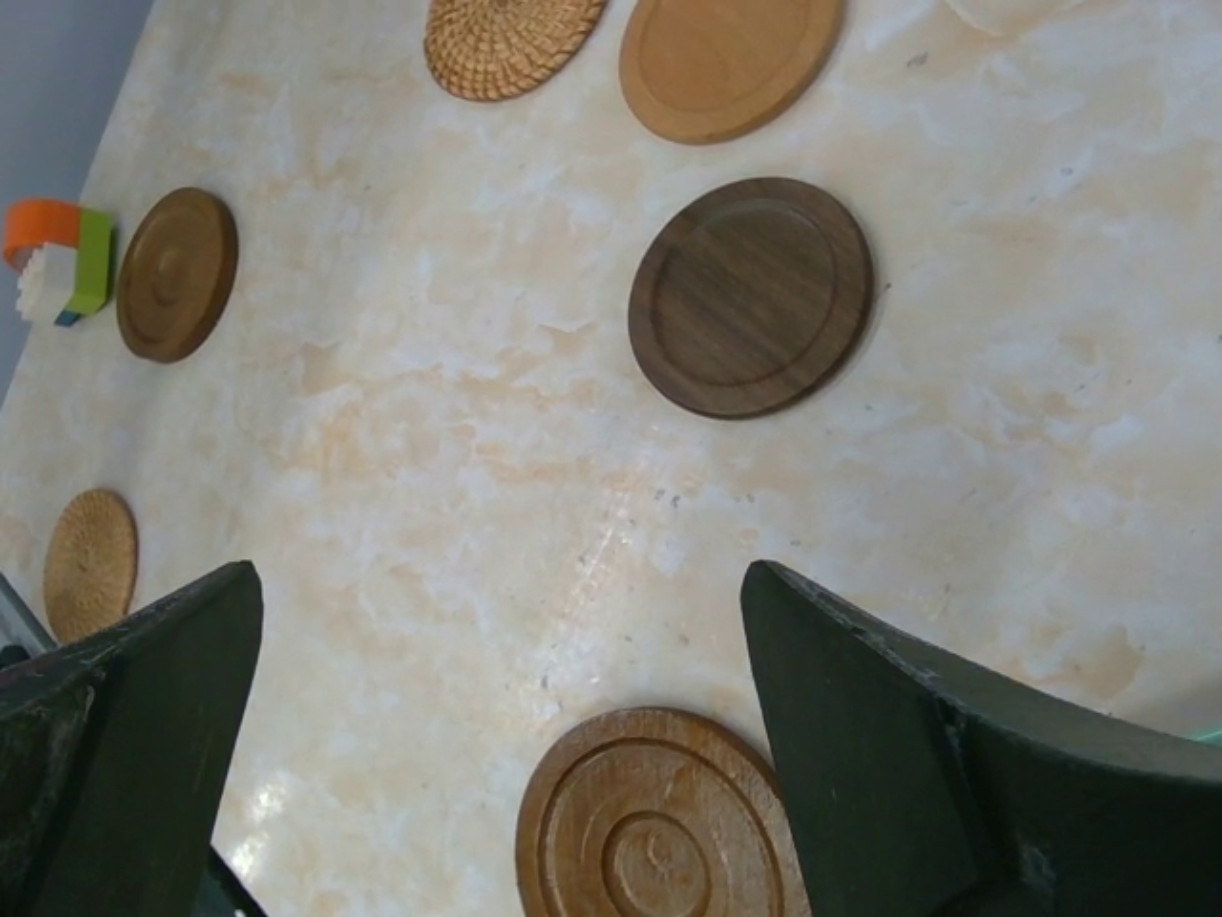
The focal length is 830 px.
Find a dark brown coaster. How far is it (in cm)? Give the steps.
Position in the image: (751, 298)
Edge pixels: (658, 391), (843, 206)
Span in pixels = sqrt((843 - 658)**2 + (391 - 206)**2) = 262 px
Physical span ~ 9.0 cm
Distance = focal length * physical span / span in pixels = 830 * 9.0 / 262 = 28.5 cm
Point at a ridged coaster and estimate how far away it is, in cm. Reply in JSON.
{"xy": [661, 822], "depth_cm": 28.5}
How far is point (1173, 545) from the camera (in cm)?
22.3
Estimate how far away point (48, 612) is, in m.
0.534
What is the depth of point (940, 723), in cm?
8.2
